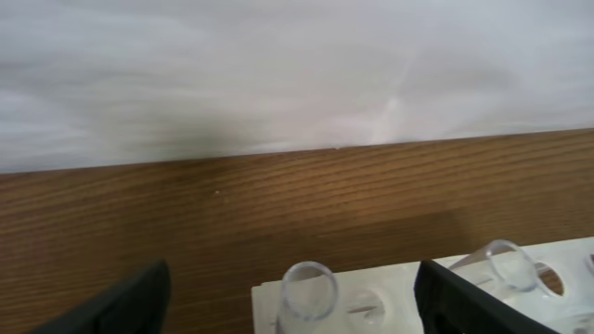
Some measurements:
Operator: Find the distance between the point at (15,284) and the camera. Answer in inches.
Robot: 7.8 in
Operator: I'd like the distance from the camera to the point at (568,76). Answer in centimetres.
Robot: 27.2 cm
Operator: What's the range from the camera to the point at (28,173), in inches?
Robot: 9.8 in
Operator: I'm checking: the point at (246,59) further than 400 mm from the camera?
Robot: No
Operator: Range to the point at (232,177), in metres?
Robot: 0.262 m
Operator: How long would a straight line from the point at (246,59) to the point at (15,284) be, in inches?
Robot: 8.5 in
